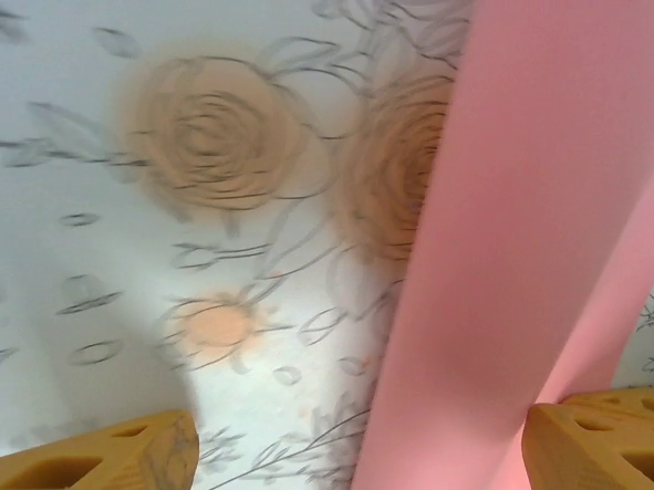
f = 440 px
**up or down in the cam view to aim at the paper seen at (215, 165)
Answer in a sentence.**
In the wrist camera frame, the gripper points at the paper seen at (215, 165) by going up.

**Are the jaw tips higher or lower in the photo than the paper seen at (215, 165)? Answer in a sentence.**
In the photo, the jaw tips appear lower than the paper seen at (215, 165).

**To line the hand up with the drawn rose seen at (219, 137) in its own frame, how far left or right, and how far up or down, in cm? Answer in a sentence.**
In the gripper's frame, pointing the fingers straight at the drawn rose seen at (219, 137) calls for a shift of 2.5 cm left and 5.9 cm up.

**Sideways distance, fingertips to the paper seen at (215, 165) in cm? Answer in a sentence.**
I need to move sideways to line up with the paper seen at (215, 165), and the move is 2.6 cm left.

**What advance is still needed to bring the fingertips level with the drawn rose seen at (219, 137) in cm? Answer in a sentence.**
Only counting the approach direction, the drawn rose seen at (219, 137) is forward of the fingertip plane by 0.9 cm.

